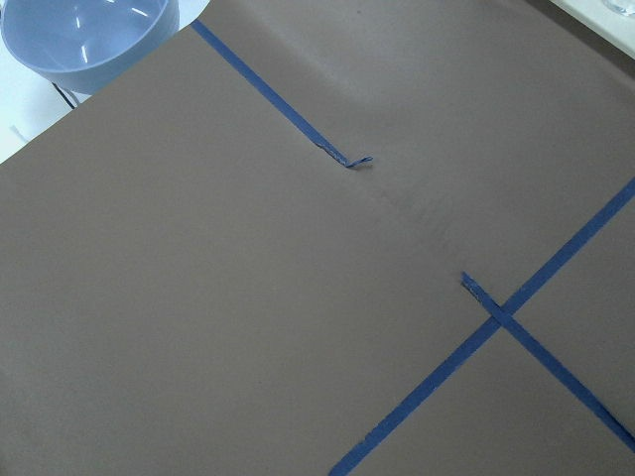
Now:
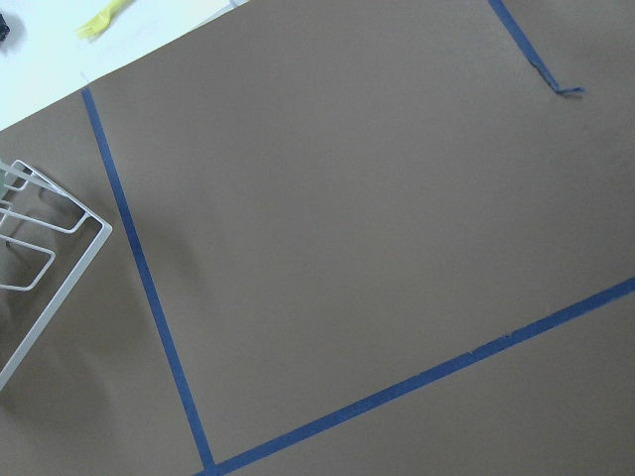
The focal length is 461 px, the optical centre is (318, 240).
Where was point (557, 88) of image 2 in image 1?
[346, 163]
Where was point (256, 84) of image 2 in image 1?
[43, 230]
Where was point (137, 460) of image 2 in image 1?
out of view
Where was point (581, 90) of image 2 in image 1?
[370, 159]
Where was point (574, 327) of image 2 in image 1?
[427, 410]
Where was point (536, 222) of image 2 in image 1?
[360, 304]
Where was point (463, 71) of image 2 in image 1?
[255, 167]
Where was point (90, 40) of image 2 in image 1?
out of view
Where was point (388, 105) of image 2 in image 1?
[186, 219]
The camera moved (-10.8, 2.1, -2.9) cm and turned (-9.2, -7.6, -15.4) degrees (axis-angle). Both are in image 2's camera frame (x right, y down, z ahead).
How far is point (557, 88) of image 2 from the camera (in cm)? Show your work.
In image 1: (346, 163)
Lens distortion: small
Without the rotation = (346, 163) rotated by (9.2, 7.6, 15.4) degrees = (441, 102)
Parallax in x = 441 - 557 = -116 px
Pixels from centre = 441 - 318 = 123 px
Depth = (focal length × move right - pixels from centre × move ahead) / parallax = (461 × (-10.8) - 123 × (-2.9)) / (-116) = (-4978.8 - (-356.7)) / (-116) = -4622.1 / (-116) = 39.8 cm
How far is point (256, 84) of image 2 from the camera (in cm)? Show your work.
In image 1: (43, 230)
Lens distortion: small
Without the rotation = (43, 230) rotated by (9.2, 7.6, 15.4) degrees = (135, 96)
Parallax in x = 135 - 256 = -121 px
Pixels from centre = 135 - 318 = -183 px
Depth = (focal length × move right - pixels from centre × move ahead) / parallax = (461 × (-10.8) - (-183) × (-2.9)) / (-121) = (-4978.8 - 530.7) / (-121) = -5509.5 / (-121) = 45.5 cm
